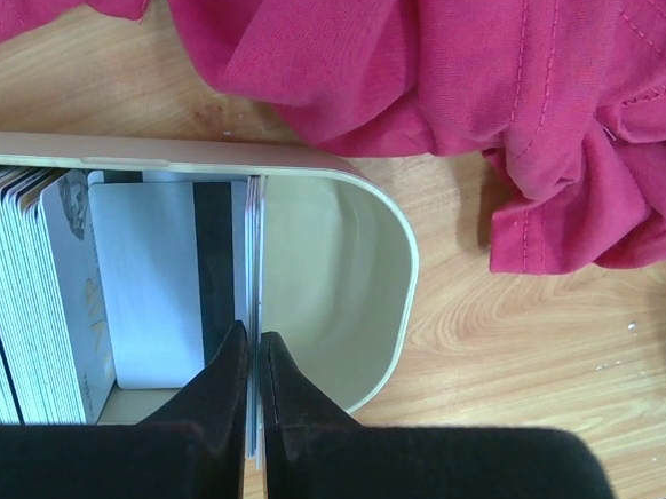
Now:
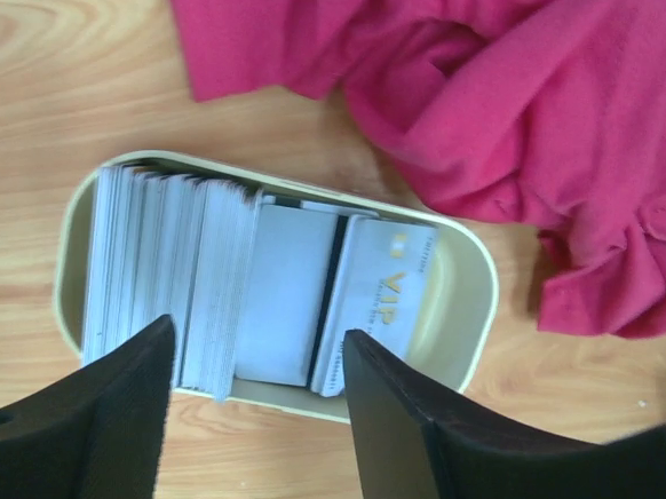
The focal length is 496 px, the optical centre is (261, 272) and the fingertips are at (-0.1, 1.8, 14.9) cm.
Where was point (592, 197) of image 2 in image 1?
[518, 121]
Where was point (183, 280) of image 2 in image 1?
out of view
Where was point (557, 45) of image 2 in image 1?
out of view
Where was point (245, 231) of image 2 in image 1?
[38, 245]
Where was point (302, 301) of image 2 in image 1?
[177, 293]
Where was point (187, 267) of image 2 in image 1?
out of view
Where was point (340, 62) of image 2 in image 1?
out of view
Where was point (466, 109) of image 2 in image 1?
[302, 19]
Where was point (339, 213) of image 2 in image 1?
[191, 180]
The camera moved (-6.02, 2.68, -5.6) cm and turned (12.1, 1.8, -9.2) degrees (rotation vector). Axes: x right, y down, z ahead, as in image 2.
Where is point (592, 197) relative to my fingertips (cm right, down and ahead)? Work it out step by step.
In image 1: (518, 121)
Lens distortion: small
Corrected for the turn = (518, 121) rotated by (-12.1, -1.8, 9.2) degrees = (502, 270)
Disparity in x = 502 − 592 = -90 px
Pixels from centre = 502 − 261 = 241 px
Depth = (focal length × move right − pixels from centre × move ahead) ÷ disparity = (496 × (-6.02) − 241 × (-5.6)) ÷ (-90) = (-2985.92 − (-1349.6)) ÷ (-90) = -1636.32 ÷ (-90) = 18.2 cm
Right of the camera ≈ 12.3 cm
Down from the camera ≈ -2.8 cm
From the fingertips = (right, down, depth) − fingertips = (12.3, -2.8, 18.2) − (-0.1, 1.8, 14.9) = (12.4, -4.6, 3.3) cm
Between the fingers? no
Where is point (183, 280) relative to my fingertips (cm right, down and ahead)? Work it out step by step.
In image 1: out of view, so can't triangulate
Estimated depth ≈ 19.3 cm
Right of the camera = (x − centre x) × depth ÷ focal length = (183 − 261) × 19.3 ÷ 496 = -3.0 cm
Down from the camera = (y − centre y) × depth ÷ focal length = (280 − 272) × 19.3 ÷ 496 = 0.3 cm
From the fingertips = (right, down, depth) − fingertips = (-3.0, 0.3, 19.3) − (-0.1, 1.8, 14.9) = (-2.9, -1.5, 4.4) cm
Between the fingers? no
